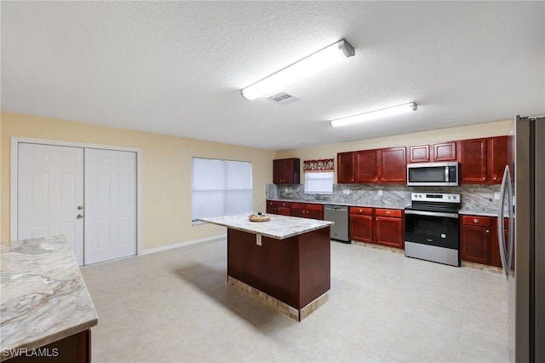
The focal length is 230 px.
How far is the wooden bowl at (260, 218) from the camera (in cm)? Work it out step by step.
Opposite edges: (248, 218), (270, 218)
True size ≈ 27.7 cm
Apparent size = 270 − 248 = 22 px
Distance from the camera = focal length × true size / apparent size = 230 × 27.7 / 22 = 289.6 cm
